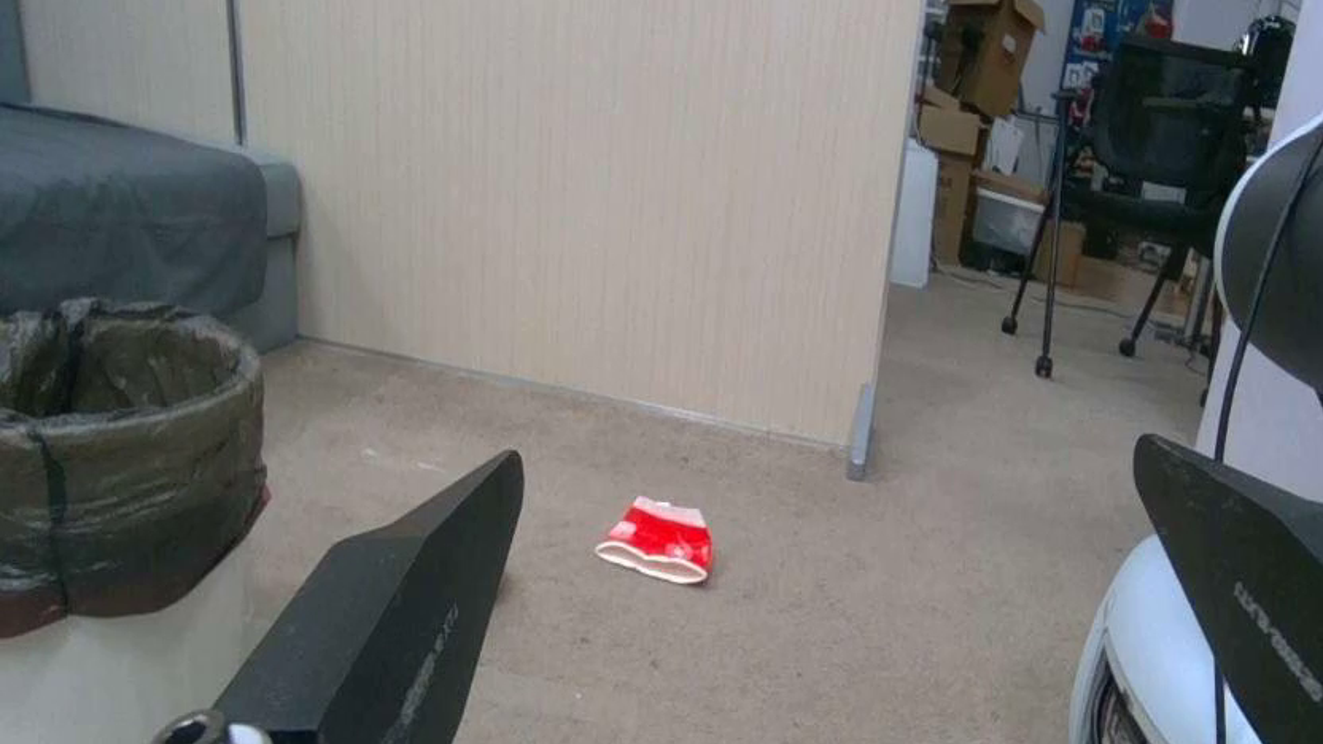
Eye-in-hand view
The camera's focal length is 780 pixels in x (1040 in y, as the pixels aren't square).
Q: Distance from camera: which is greater, the trash bin at (112,507) or the red-and-white carton at (655,541)? Reply in plain English.
A: The red-and-white carton is deeper.
Q: Length of the red-and-white carton at (655,541) (longest side)? Reply in plain English.
A: Best guess, 151 millimetres.
Q: Straight-line distance, the red-and-white carton at (655,541) to the trash bin at (112,507)? Reply in plain English.
A: Somewhere around 632 millimetres.
